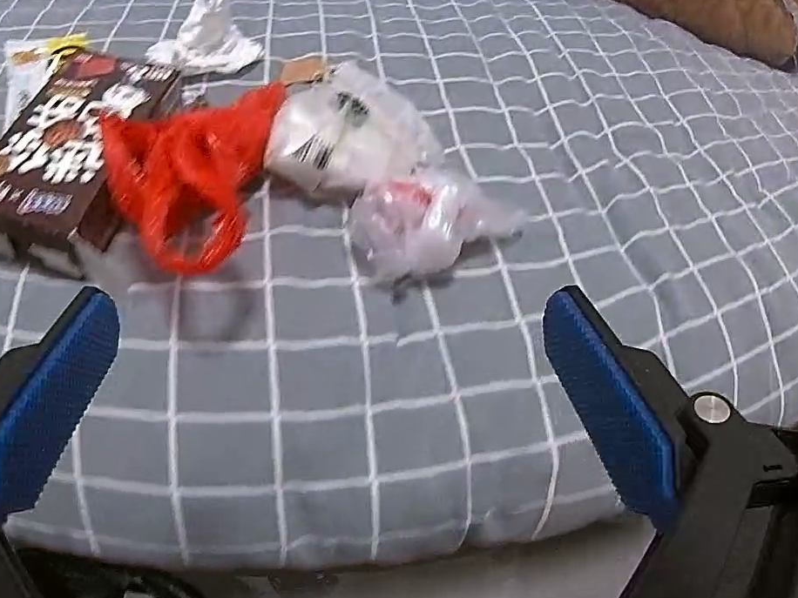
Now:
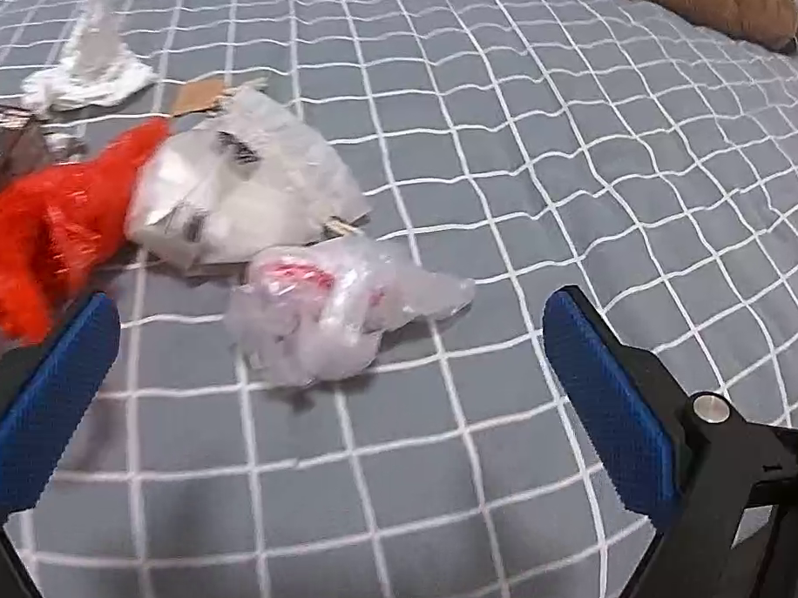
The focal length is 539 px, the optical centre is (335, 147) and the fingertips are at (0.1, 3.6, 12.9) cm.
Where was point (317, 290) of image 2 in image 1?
[419, 203]
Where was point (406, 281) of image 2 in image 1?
[481, 202]
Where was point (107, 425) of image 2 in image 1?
[249, 305]
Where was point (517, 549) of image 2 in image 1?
[562, 418]
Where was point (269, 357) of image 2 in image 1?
[384, 249]
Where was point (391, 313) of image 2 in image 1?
[469, 227]
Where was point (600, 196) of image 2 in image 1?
[620, 167]
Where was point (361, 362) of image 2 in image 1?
[450, 258]
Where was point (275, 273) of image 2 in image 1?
[389, 188]
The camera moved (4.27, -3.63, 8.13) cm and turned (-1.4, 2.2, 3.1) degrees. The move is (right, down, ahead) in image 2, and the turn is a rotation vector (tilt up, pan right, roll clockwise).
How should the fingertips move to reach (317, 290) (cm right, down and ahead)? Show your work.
Same point in image 1: (419, 203)
Lens distortion: small
Without the rotation = (419, 203) rotated by (1.4, -2.2, -3.1) degrees = (400, 185)
Shift in y = 185 - 290 = -105 px
Pixels from centre = 185 - 147 = 38 px
Depth = (focal length * move down - pixels from centre * move ahead) / shift = (539 * (-3.63) - 38 * 8.13) / (-105) = (-1956.57 - 308.94) / (-105) = -2265.51 / (-105) = 21.6 cm
Right of the camera ≈ -0.7 cm
Down from the camera ≈ 5.9 cm
Offset = (right, down, depth) - fingertips = (-0.7, 5.9, 21.6) - (0.1, 3.6, 12.9) = (-0.8, 2.3, 8.7) cm
Would closing now pinch that exact spot? no
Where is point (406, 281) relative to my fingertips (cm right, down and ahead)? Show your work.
Same point in image 1: (481, 202)
Lens distortion: small
Without the rotation = (481, 202) rotated by (1.4, -2.2, -3.1) degrees = (461, 181)
Shift in y = 181 - 281 = -100 px
Pixels from centre = 181 - 147 = 34 px
Depth = (focal length * move down - pixels from centre * move ahead) / shift = (539 * (-3.63) - 34 * 8.13) / (-100) = (-1956.57 - 276.42) / (-100) = -2232.99 / (-100) = 22.3 cm
Right of the camera ≈ 3.1 cm
Down from the camera ≈ 5.7 cm
Offset = (right, down, depth) - fingertips = (3.1, 5.7, 22.3) - (0.1, 3.6, 12.9) = (3.0, 2.1, 9.4) cm
Would closing now pinch that exact spot? no
